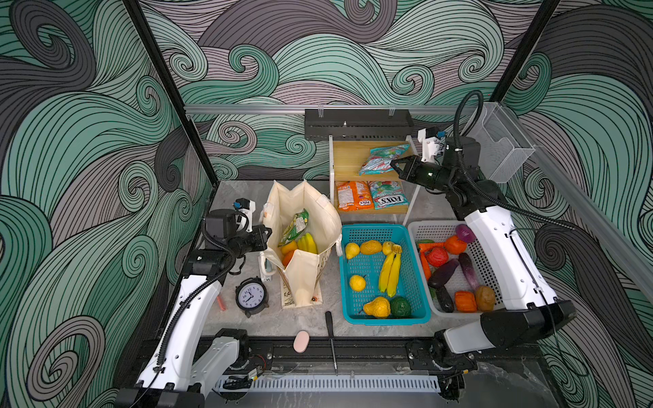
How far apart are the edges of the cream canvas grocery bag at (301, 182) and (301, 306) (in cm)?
42.8
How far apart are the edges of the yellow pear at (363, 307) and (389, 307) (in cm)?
8.5
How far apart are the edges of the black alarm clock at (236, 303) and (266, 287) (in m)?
0.108
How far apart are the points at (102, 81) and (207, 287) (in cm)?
61.3
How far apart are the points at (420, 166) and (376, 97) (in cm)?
46.7
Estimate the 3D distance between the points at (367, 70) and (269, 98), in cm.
37.3
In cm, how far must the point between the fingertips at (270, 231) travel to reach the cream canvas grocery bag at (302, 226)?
21.4
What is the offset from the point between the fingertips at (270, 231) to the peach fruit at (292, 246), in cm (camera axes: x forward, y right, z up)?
17.8, 4.6, -7.9
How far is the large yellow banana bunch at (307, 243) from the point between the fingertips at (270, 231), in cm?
20.8
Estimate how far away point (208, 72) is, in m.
0.878
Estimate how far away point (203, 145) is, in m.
1.116
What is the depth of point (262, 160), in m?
1.182
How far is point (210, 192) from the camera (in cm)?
125.4
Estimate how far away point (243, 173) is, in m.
1.246
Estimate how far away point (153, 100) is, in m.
0.830
